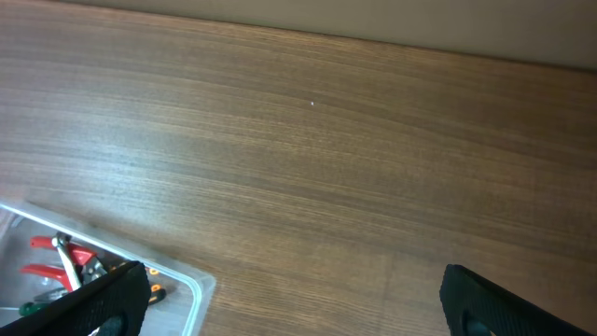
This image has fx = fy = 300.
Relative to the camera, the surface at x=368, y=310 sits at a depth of 0.359 m.
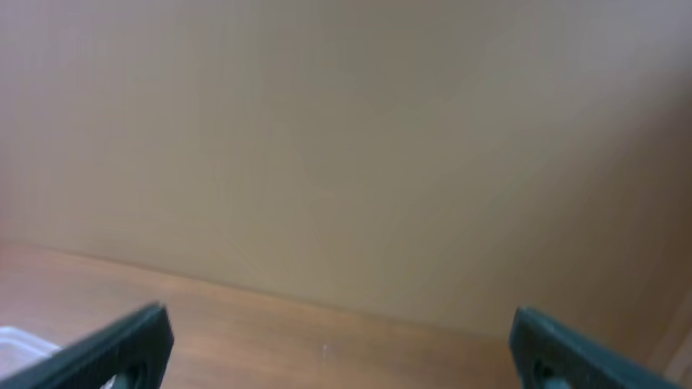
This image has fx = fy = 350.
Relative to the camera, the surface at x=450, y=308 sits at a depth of 0.657 m.
